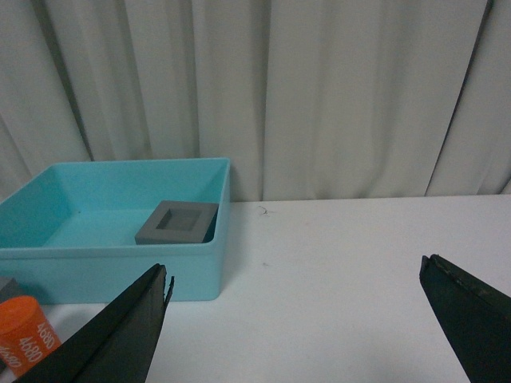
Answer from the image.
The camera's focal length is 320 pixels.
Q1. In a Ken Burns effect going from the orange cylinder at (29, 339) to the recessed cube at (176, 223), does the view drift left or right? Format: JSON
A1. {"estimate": "right"}

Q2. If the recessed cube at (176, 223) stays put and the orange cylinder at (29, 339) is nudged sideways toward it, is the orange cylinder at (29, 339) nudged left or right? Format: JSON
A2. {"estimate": "right"}

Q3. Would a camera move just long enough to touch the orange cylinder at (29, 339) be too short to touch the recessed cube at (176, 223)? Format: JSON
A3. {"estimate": "yes"}

